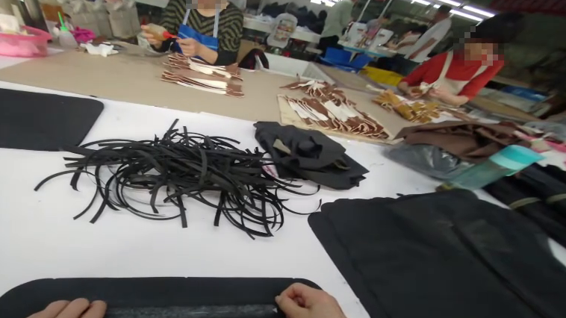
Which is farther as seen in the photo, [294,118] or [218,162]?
[294,118]

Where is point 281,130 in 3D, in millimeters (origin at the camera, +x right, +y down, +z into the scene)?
(-13, -116, 791)

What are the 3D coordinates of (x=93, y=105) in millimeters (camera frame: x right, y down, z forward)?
(-534, -208, 602)

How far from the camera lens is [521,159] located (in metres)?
0.726

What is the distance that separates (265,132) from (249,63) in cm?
152.3

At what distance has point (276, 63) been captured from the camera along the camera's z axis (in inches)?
85.28

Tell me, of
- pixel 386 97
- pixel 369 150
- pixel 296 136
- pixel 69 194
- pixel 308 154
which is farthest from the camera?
pixel 386 97

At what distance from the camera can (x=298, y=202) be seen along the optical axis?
530 millimetres

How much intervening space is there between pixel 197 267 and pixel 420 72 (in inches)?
84.58

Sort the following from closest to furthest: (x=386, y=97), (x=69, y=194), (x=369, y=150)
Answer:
(x=69, y=194) → (x=369, y=150) → (x=386, y=97)

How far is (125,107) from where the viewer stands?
2.138 feet

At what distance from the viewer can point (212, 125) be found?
728mm

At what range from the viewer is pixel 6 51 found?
69.9 cm

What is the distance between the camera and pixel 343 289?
36.2 cm

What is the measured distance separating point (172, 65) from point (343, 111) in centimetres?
82.4

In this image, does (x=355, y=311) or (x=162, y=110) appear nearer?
(x=355, y=311)

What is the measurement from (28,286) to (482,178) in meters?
1.084

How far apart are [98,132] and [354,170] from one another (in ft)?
2.170

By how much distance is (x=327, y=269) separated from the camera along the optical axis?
15.12 inches

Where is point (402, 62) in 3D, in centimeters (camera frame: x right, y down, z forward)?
(252.9, -276.7, 660.8)

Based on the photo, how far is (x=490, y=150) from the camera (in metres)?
0.805

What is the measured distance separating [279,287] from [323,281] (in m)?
0.078
